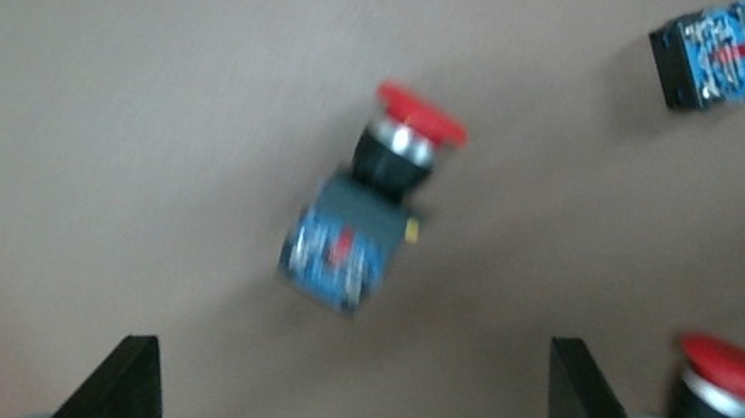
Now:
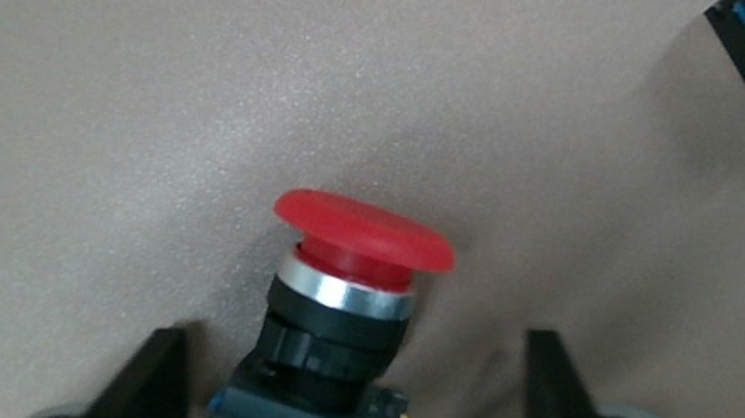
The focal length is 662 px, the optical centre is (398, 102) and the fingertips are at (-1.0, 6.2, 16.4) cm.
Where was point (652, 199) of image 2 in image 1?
[586, 138]
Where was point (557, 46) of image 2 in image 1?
[554, 34]
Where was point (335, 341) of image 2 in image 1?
[392, 166]
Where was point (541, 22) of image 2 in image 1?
[548, 17]
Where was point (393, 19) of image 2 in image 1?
out of view
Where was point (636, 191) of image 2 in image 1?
[578, 131]
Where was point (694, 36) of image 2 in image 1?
[638, 46]
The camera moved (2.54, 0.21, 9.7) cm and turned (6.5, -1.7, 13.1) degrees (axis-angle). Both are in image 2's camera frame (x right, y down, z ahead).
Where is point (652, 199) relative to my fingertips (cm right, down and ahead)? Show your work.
Match in image 1: (586, 138)
Lens distortion: small
With the camera's turn undone = (586, 138) rotated by (-6.5, 1.7, -13.1) degrees = (621, 167)
Disparity in y = 167 − 199 = -32 px
Pixels from centre = 167 − 102 = 65 px
Depth = (focal length × move down − pixels from centre × move ahead) ÷ disparity = (662 × 0.21 − 65 × 9.7) ÷ (-32) = (139.02 − 630.5) ÷ (-32) = -491.48 ÷ (-32) = 15.4 cm
Right of the camera = (x − centre x) × depth ÷ focal length = (652 − 398) × 15.4 ÷ 662 = 5.9 cm
Down from the camera = (y − centre y) × depth ÷ focal length = (199 − 102) × 15.4 ÷ 662 = 2.3 cm
Offset = (right, down, depth) − fingertips = (5.9, 2.3, 15.4) − (-1.0, 6.2, 16.4) = (6.9, -3.9, -1.0) cm
Between the fingers? no
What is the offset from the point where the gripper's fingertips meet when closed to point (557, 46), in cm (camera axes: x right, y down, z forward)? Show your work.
Match in image 1: (554, 34)
Lens distortion: small
With the camera's turn undone = (554, 34) rotated by (-6.5, 1.7, -13.1) degrees = (562, 73)
Disparity in y = 73 − 46 = 27 px
Pixels from centre = 73 − 102 = -29 px
Depth = (focal length × move down − pixels from centre × move ahead) ÷ disparity = (662 × 0.21 − (-29) × 9.7) ÷ 27 = (139.02 − (-281.3)) ÷ 27 = 420.32 ÷ 27 = 15.6 cm
Right of the camera = (x − centre x) × depth ÷ focal length = (557 − 398) × 15.6 ÷ 662 = 3.7 cm
Down from the camera = (y − centre y) × depth ÷ focal length = (46 − 102) × 15.6 ÷ 662 = -1.3 cm
Offset = (right, down, depth) − fingertips = (3.7, -1.3, 15.6) − (-1.0, 6.2, 16.4) = (4.7, -7.5, -0.8) cm
Between the fingers? no
